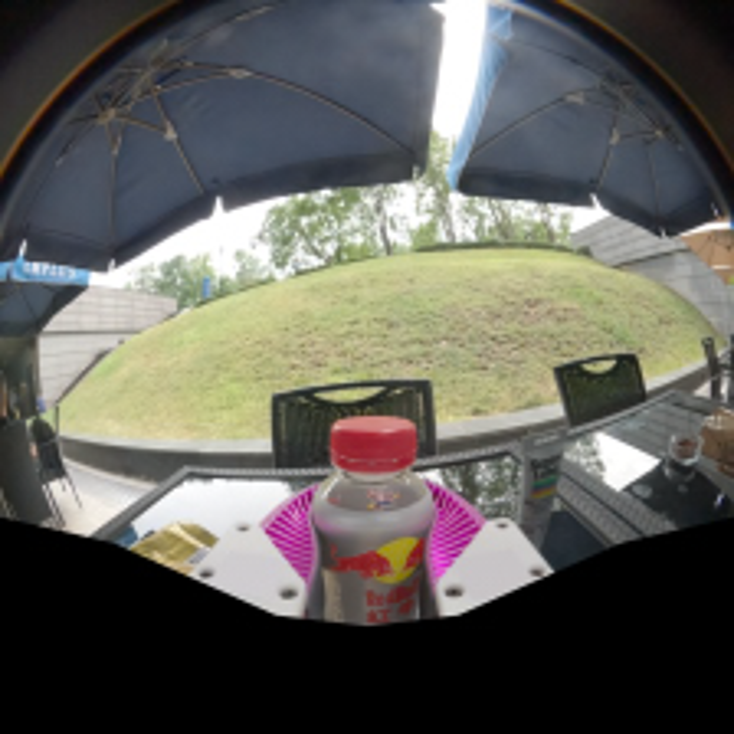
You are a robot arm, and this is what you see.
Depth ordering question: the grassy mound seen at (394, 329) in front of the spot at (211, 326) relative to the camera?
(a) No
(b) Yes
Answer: b
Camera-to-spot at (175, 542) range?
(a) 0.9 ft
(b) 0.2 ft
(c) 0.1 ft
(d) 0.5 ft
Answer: a
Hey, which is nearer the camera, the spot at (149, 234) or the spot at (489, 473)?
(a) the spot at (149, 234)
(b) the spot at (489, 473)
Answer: b
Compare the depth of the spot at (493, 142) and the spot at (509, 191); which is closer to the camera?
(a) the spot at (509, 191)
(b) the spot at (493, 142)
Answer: b
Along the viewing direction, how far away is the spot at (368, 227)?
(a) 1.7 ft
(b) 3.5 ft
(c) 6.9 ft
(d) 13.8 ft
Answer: d
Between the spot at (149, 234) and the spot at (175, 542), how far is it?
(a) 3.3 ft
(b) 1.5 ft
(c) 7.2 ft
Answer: c
